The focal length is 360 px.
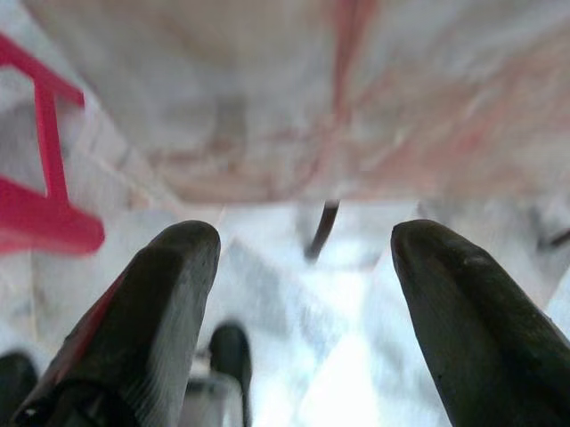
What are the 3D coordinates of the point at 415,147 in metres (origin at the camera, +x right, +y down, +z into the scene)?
(0.104, -0.050, 0.281)

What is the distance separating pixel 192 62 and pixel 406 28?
9.5 centimetres

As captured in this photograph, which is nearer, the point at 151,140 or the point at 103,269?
the point at 151,140

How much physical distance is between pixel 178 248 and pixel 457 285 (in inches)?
2.28

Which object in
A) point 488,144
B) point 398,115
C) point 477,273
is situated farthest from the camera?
point 488,144

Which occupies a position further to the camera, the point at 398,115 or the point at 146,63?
the point at 398,115

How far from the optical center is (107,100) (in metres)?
0.19

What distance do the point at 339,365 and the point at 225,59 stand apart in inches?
23.92

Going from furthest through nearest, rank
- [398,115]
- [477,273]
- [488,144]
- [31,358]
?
[31,358]
[488,144]
[398,115]
[477,273]

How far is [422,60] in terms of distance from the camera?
170 mm

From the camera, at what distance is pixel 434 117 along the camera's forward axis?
23.1cm

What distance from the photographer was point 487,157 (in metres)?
0.31

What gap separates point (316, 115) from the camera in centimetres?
22.0

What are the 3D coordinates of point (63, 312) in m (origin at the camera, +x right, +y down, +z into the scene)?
(-0.395, 0.184, 0.636)

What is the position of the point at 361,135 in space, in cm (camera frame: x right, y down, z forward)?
(5.5, -5.3, 25.4)

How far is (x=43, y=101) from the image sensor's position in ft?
1.94

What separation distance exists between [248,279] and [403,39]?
555 millimetres

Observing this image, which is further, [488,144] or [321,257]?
[321,257]

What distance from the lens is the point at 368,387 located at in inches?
25.16

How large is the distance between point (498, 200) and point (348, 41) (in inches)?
27.75

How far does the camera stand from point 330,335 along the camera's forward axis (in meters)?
0.65

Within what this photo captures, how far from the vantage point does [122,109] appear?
201 millimetres

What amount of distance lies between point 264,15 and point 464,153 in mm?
229
